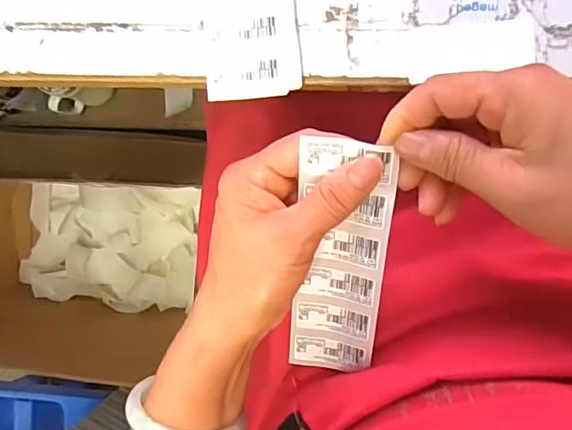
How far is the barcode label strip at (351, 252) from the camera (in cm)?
29.0
